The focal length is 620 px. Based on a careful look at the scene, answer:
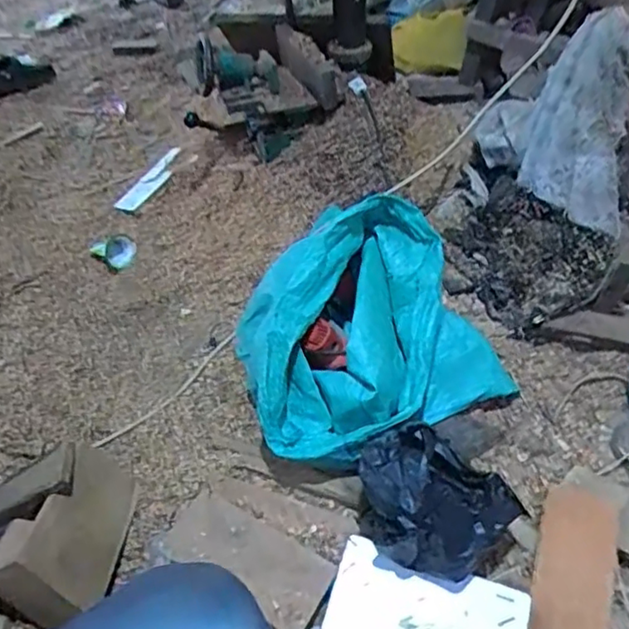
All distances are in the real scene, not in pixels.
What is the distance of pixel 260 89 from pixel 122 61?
3.129ft

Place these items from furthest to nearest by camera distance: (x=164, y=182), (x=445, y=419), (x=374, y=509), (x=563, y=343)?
1. (x=164, y=182)
2. (x=563, y=343)
3. (x=445, y=419)
4. (x=374, y=509)

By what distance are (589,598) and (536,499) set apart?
0.532 ft

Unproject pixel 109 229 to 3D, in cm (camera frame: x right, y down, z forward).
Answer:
(-45.1, -18.7, 136.5)

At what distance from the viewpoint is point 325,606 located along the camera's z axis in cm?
73.9

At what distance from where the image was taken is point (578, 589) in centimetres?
72.4

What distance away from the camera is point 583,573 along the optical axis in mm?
733

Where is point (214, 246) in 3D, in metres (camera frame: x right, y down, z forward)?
(-0.207, -0.142, 1.289)

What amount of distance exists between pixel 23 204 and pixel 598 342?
1.227 m

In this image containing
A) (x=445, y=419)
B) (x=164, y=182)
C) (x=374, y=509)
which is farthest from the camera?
(x=164, y=182)

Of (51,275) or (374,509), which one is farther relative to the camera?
(51,275)

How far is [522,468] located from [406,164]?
63.7 cm

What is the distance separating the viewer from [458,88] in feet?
5.243

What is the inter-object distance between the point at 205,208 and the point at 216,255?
11.4 centimetres

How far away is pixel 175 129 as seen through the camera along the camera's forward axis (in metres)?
1.806

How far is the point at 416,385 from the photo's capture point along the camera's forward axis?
85.4cm

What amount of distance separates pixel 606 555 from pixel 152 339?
0.772 metres

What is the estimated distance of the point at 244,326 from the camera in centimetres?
106.3

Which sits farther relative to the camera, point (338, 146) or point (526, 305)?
point (338, 146)

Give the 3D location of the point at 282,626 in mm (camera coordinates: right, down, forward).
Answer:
(-37, 362, 720)

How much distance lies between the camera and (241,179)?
129.9 centimetres

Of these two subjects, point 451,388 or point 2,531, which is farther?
point 451,388

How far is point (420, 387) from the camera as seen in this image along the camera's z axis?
0.860m
